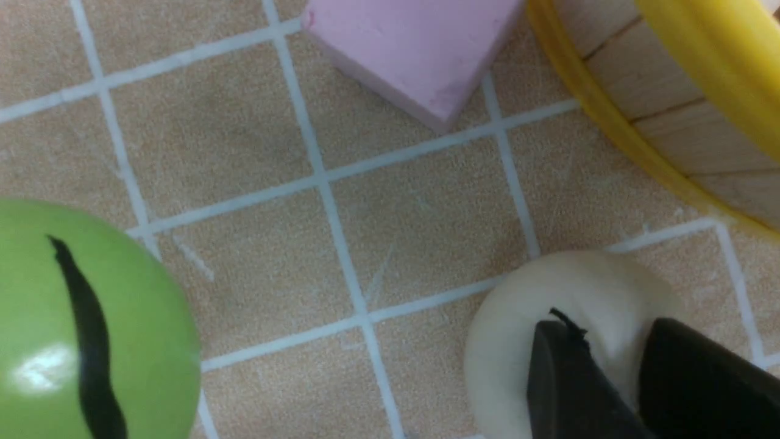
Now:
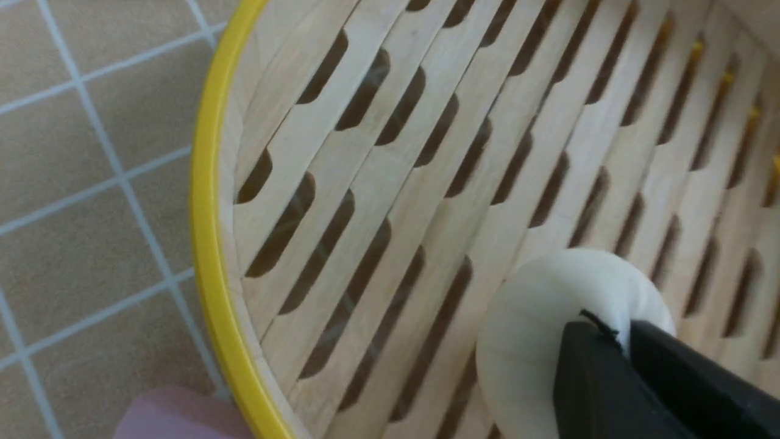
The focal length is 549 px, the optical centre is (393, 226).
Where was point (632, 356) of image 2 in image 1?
on the gripper
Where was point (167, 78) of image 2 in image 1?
out of view
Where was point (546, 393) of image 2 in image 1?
on the gripper
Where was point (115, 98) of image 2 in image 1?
out of view
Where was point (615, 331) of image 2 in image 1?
on the gripper
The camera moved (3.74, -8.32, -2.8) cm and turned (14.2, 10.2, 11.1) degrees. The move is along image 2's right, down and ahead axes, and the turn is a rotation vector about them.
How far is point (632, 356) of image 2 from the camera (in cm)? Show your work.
Same point in image 1: it moves with the camera, so can't triangulate
Depth by eye ~ 10.4 cm
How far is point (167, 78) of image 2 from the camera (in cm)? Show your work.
Same point in image 1: out of view, so can't triangulate
Depth by eye ~ 20.1 cm
